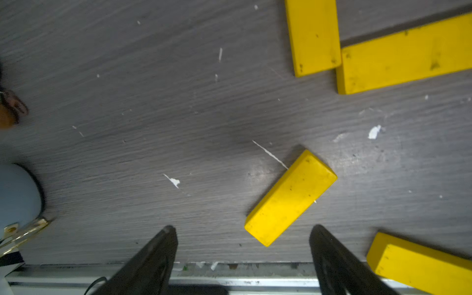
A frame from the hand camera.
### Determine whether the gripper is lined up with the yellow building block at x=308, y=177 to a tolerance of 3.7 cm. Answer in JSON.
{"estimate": false}

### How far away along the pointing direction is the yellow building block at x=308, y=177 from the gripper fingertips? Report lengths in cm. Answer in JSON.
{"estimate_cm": 4.2}

